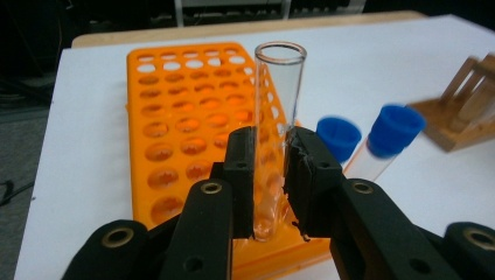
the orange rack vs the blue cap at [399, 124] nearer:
the blue cap
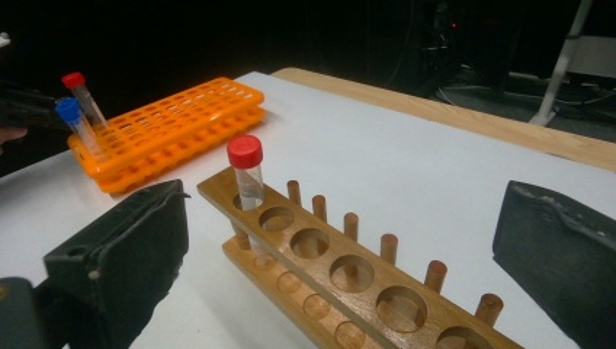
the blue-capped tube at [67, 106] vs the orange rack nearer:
the blue-capped tube
